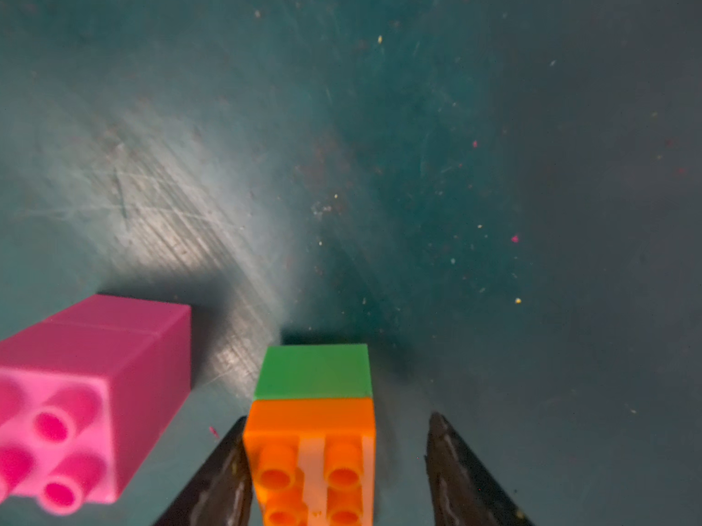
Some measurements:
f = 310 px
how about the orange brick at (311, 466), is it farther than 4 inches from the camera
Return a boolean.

False

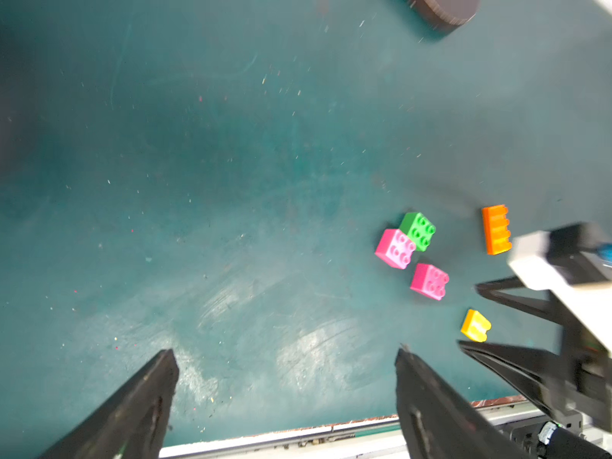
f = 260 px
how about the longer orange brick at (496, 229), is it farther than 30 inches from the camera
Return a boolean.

False

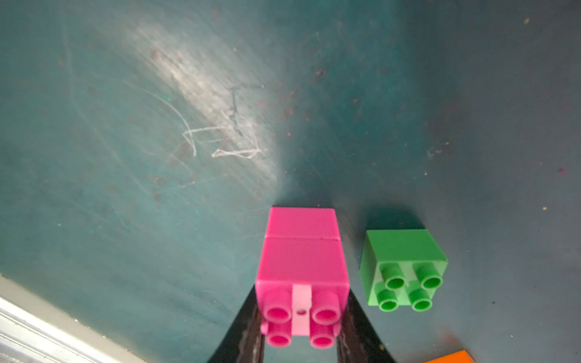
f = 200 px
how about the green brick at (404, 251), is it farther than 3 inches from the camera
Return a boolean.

True

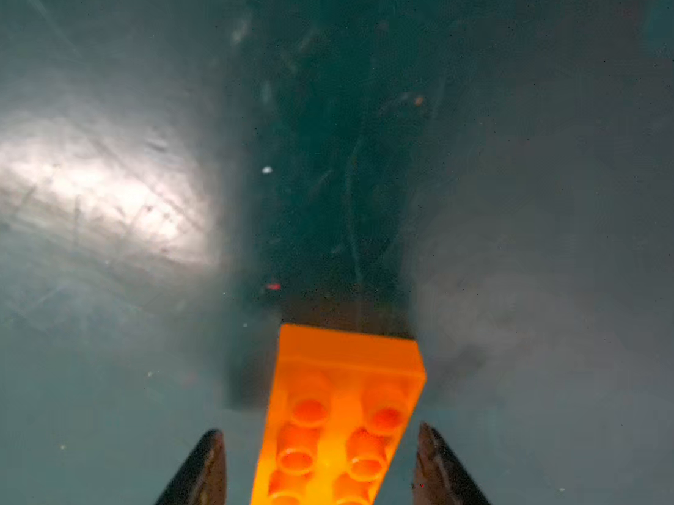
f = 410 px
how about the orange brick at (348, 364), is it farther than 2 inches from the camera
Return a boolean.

True

